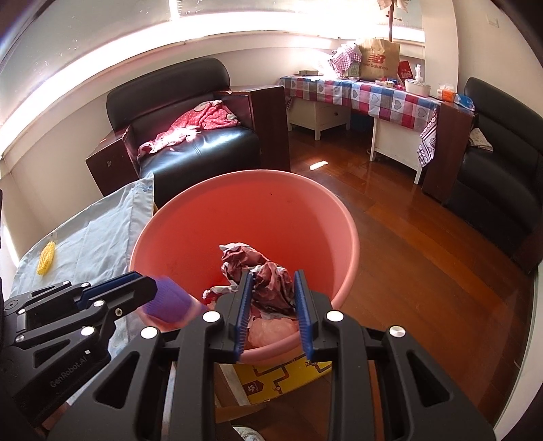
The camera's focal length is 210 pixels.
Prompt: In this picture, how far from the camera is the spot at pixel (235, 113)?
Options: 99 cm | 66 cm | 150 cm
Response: 99 cm

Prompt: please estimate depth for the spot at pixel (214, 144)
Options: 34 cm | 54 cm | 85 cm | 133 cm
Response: 85 cm

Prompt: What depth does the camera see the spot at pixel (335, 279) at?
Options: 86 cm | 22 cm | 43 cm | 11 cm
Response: 22 cm

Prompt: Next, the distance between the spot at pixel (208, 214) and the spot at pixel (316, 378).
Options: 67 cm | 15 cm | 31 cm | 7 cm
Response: 31 cm

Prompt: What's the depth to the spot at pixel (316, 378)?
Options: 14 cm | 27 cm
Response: 27 cm

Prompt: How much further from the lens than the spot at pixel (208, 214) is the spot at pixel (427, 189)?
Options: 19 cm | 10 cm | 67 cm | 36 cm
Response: 67 cm

